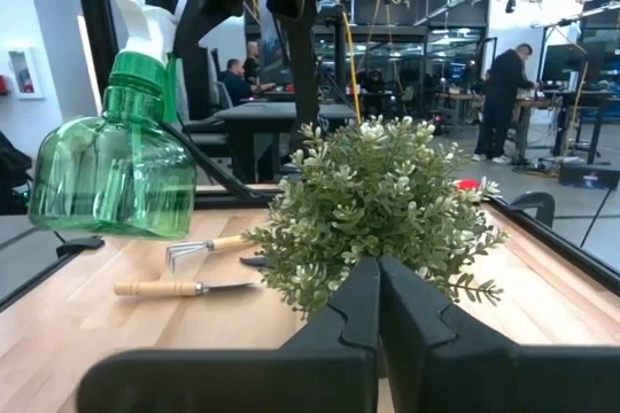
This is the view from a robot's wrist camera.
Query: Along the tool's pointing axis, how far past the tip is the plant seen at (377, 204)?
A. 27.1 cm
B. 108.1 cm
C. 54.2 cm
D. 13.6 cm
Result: D
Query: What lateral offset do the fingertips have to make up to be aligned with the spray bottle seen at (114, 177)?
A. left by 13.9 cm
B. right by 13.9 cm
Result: A
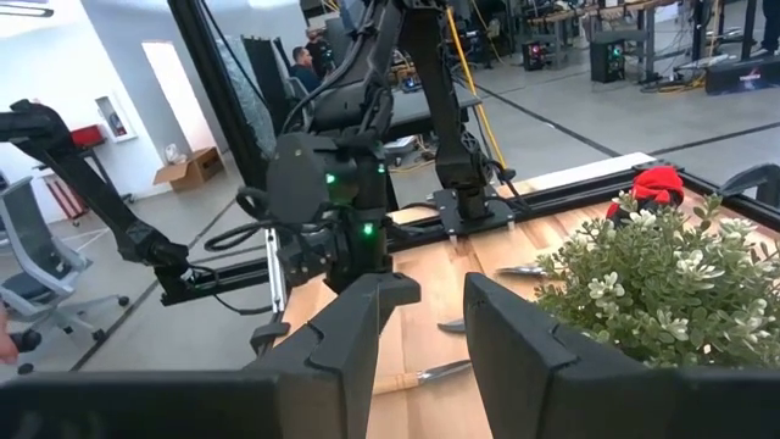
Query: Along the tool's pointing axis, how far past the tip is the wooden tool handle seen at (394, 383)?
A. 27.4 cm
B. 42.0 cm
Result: A
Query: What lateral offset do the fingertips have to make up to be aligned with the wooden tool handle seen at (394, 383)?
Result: Left by 0.2 cm
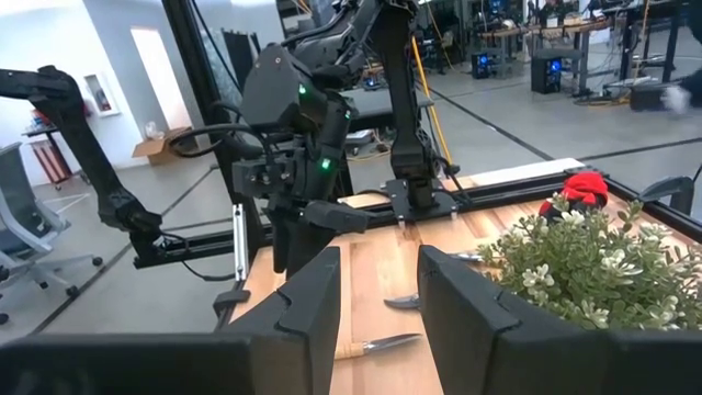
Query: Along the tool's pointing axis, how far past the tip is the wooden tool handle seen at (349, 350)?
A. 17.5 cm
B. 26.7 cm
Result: B
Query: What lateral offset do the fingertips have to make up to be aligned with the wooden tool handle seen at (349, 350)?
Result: Left by 0.9 cm
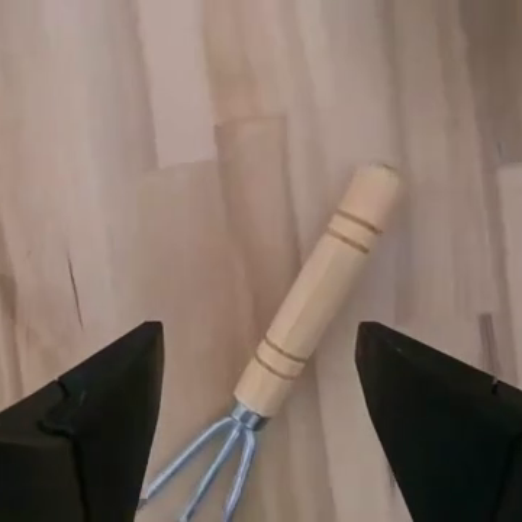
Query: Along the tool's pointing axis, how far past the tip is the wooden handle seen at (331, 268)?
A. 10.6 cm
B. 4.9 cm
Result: B
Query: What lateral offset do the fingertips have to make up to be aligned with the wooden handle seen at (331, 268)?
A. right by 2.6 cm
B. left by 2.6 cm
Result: A
